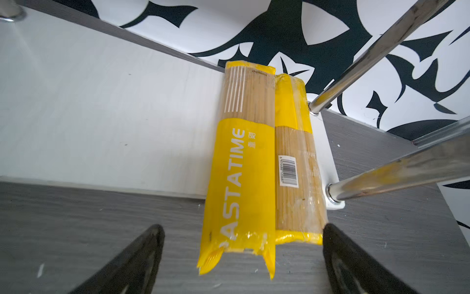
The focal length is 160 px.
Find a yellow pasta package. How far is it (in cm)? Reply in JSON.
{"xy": [239, 226], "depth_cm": 15.7}
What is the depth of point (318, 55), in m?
0.40
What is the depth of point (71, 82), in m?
0.19
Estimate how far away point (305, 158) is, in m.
0.23
